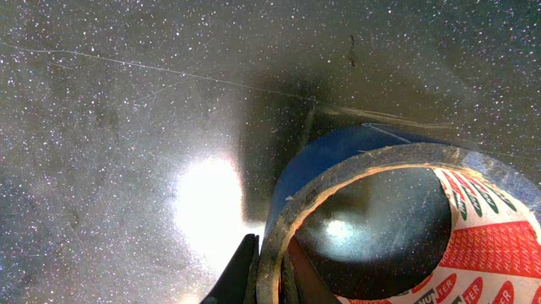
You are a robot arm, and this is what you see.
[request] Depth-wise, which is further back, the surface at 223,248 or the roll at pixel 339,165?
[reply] surface at 223,248
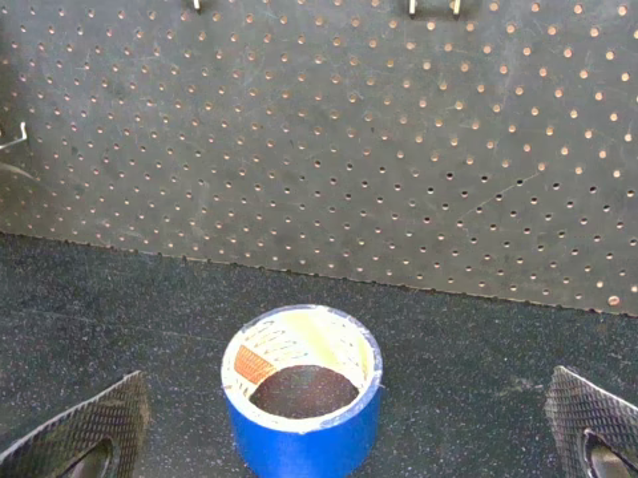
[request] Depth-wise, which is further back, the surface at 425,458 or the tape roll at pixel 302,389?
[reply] tape roll at pixel 302,389
